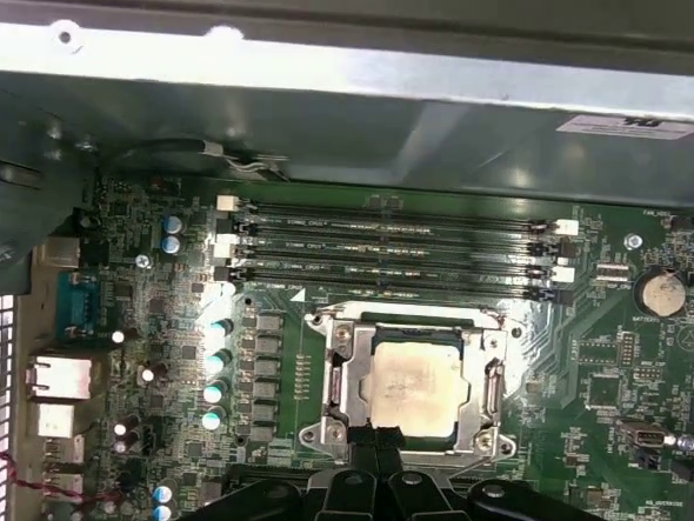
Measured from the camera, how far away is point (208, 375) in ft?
0.724

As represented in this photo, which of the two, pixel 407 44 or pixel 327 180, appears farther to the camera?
pixel 327 180

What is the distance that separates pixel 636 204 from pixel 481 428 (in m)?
0.127

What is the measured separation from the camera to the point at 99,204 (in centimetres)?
21.9

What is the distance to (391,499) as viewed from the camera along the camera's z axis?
109 millimetres

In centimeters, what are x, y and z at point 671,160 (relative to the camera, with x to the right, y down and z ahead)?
(9.6, -3.0, 13.7)

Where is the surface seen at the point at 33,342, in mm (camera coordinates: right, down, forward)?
(-132, 35, 193)

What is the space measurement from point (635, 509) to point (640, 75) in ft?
0.780

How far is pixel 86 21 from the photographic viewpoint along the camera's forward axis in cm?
6.8

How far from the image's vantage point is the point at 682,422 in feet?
0.735

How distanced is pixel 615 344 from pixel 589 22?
0.196m

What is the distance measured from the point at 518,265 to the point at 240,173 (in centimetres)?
13.6

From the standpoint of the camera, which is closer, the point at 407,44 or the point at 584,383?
the point at 407,44

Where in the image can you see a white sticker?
[638,124]

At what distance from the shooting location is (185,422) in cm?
22.1

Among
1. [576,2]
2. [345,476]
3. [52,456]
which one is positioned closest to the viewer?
[576,2]

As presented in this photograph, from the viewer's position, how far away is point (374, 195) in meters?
0.219

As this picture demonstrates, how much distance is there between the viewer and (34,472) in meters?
0.197

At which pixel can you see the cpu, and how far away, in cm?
[414,387], 21.4 cm
